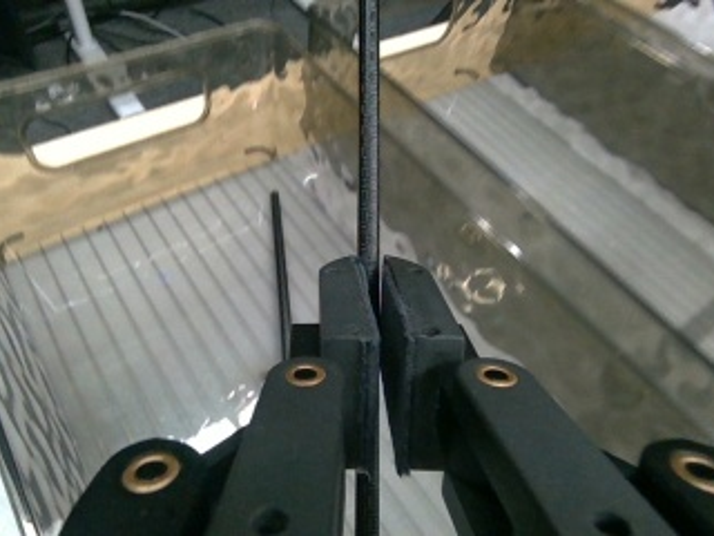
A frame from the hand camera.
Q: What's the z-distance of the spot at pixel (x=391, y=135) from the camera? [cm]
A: Roughly 19.2cm.
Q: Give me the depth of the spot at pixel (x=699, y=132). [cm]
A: Roughly 27.7cm.
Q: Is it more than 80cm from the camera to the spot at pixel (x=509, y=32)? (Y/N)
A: N.
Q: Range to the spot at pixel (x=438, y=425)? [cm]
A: Roughly 8.0cm.
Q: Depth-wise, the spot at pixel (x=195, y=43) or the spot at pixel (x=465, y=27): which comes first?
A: The spot at pixel (x=195, y=43).
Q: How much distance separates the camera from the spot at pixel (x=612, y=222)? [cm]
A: Roughly 29.2cm.
